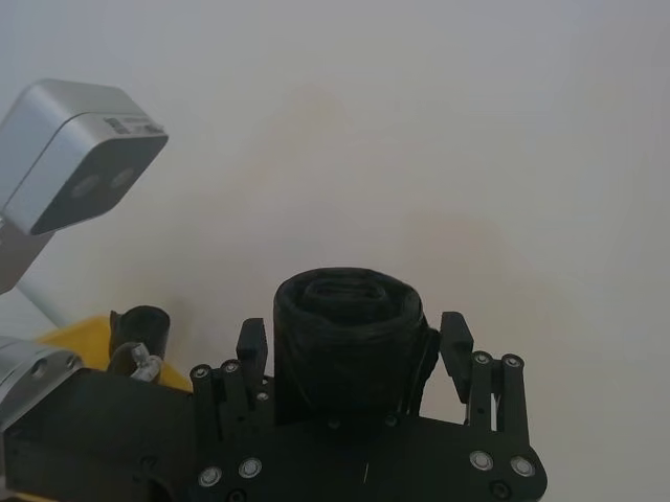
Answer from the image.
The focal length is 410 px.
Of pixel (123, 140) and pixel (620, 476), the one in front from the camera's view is pixel (123, 140).
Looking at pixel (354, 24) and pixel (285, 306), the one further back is pixel (354, 24).
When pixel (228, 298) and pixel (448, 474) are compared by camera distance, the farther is pixel (228, 298).
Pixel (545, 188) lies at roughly 0.222 m from the camera.
